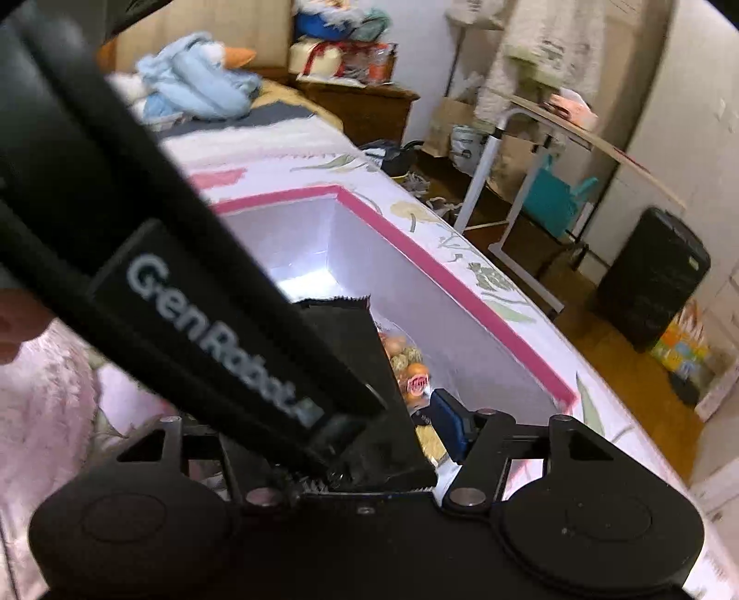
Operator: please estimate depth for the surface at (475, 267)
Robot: 463 mm.
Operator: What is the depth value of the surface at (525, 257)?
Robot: 1284 mm.
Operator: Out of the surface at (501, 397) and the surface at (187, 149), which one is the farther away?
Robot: The surface at (187, 149).
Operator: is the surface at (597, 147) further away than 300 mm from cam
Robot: Yes.
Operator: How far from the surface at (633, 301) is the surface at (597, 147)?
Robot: 819 mm.
